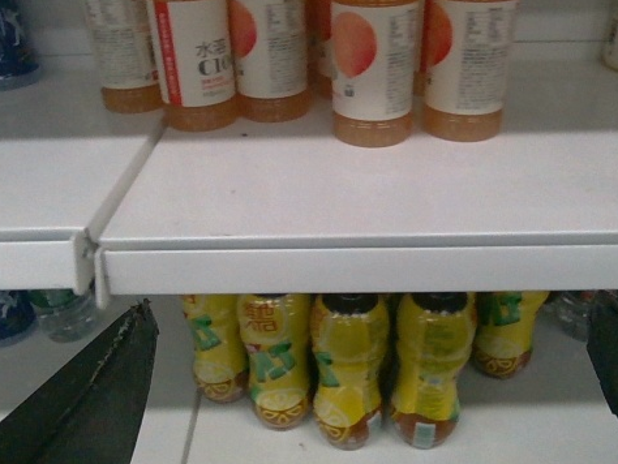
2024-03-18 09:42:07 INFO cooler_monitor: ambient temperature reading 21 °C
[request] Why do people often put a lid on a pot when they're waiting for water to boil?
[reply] A lid keeps the heat in, so the water boils faster.
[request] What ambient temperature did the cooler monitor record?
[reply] 21 °C
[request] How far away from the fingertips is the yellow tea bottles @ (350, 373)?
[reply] about 14.3in
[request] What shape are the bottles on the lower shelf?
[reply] They are rounded bottles with a narrower waist around the middle.
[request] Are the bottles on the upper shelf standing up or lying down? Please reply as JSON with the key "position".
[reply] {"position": "standing up"}
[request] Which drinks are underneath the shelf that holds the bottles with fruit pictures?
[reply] The yellow-labelled bottles
